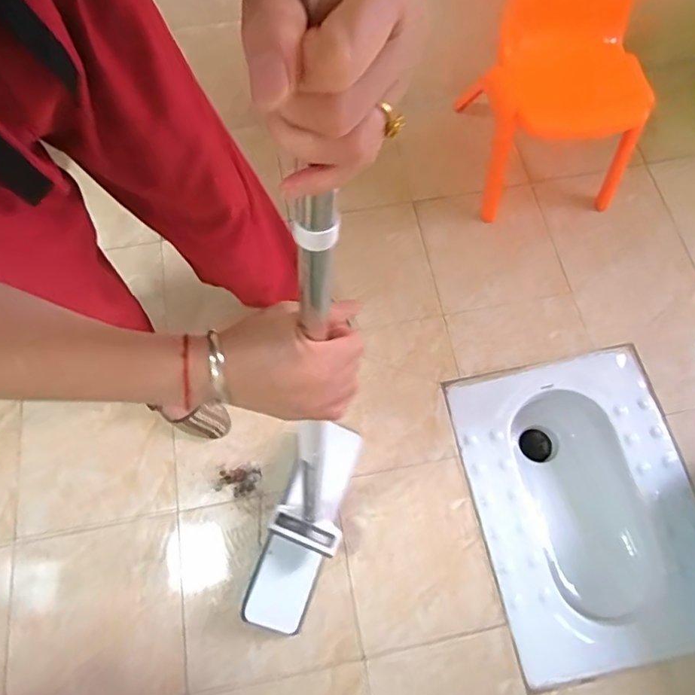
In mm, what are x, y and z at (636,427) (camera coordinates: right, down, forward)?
(583, 159, 1047)

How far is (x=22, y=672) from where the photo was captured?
2.943 ft

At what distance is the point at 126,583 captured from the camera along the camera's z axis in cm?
94.9

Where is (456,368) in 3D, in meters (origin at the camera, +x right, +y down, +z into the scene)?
(0.232, 0.043, 1.094)

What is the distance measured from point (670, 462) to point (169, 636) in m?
0.982

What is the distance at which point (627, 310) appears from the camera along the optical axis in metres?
1.141

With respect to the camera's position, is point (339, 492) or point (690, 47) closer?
point (339, 492)

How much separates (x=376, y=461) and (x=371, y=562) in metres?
0.178

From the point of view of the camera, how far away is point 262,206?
799 millimetres

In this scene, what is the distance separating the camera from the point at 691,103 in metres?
1.279

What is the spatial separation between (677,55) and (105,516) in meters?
1.658

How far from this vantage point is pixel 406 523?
0.984 m

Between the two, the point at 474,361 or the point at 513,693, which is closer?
the point at 513,693

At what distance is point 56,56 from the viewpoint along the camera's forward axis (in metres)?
0.421

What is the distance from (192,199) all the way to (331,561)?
0.675 m

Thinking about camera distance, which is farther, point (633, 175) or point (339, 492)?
point (633, 175)

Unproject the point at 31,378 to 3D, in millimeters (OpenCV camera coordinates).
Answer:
(-185, 17, 304)

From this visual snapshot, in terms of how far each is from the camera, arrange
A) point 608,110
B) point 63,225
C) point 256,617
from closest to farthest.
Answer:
1. point 63,225
2. point 256,617
3. point 608,110

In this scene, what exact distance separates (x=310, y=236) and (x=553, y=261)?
104.2cm

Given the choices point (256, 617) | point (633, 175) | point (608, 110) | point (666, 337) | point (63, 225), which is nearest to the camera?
point (63, 225)

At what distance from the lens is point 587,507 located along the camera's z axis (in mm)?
1121

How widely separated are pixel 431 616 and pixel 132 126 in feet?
2.925

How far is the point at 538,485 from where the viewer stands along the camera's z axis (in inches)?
45.43
